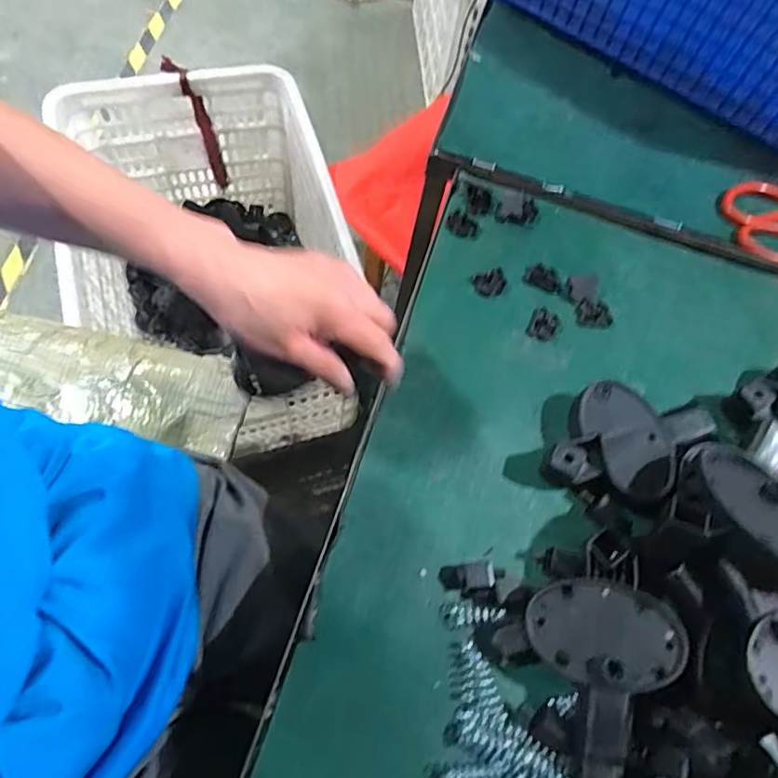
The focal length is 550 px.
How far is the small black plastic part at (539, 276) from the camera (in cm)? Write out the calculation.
Endpoints: (525, 270), (561, 285)
Actual size ≈ 3.6 cm
Apparent size = √((561 - 525)² + (285 - 270)²) = 39 px
Distance = focal length · actual size / apparent size = 550 · 3.6 / 39 = 50.8 cm
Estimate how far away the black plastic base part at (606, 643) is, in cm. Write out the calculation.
Endpoints: (524, 618), (688, 651)
Actual size ≈ 11.0 cm
Apparent size = √((688 - 524)² + (651 - 618)²) = 167 px
Distance = focal length · actual size / apparent size = 550 · 11.0 / 167 = 36.2 cm
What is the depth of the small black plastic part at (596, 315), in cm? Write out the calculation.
Endpoints: (575, 315), (612, 315)
Actual size ≈ 3.4 cm
Apparent size = 612 - 575 = 37 px
Distance = focal length · actual size / apparent size = 550 · 3.4 / 37 = 50.5 cm
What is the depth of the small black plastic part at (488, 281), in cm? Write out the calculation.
Endpoints: (473, 288), (506, 279)
Actual size ≈ 3.2 cm
Apparent size = √((506 - 473)² + (288 - 279)²) = 34 px
Distance = focal length · actual size / apparent size = 550 · 3.2 / 34 = 51.8 cm
